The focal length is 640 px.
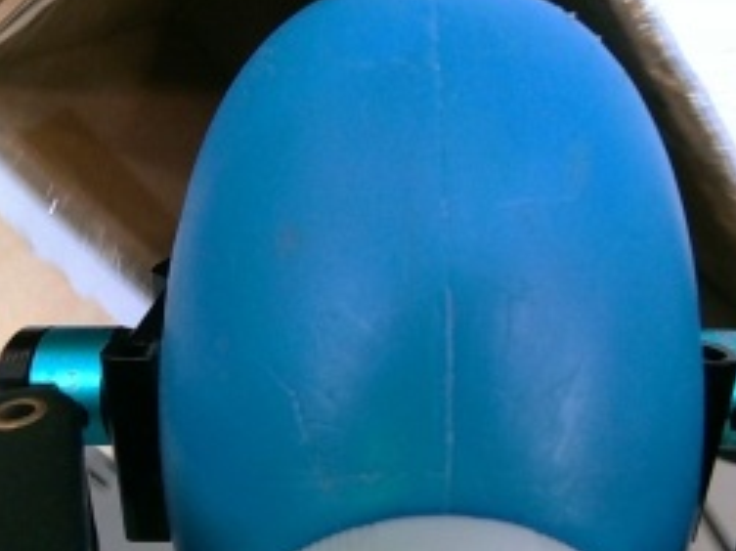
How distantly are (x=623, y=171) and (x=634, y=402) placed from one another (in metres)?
0.025

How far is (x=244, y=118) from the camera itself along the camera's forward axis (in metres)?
0.075

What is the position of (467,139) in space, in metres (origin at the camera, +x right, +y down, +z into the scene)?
(0.011, -0.015, 0.069)

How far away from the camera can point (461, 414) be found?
63 millimetres

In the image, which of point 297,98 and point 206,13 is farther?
point 206,13

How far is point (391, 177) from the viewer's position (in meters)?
0.068

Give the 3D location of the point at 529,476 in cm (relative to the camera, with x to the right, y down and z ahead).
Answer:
(1.6, 2.0, 6.3)

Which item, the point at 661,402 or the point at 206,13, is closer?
the point at 661,402

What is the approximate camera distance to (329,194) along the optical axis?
6.8 cm

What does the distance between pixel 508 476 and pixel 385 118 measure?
39 millimetres

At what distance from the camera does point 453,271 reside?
2.57 inches

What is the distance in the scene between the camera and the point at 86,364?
0.280 ft

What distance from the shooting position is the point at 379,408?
6.3cm

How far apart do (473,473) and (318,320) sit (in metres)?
0.021

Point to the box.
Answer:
[77, 92]

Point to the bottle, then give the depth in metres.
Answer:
(432, 294), 0.065 metres

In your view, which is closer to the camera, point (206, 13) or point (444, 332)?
point (444, 332)

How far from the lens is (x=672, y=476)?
6.9cm

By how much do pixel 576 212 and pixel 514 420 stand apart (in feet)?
0.075
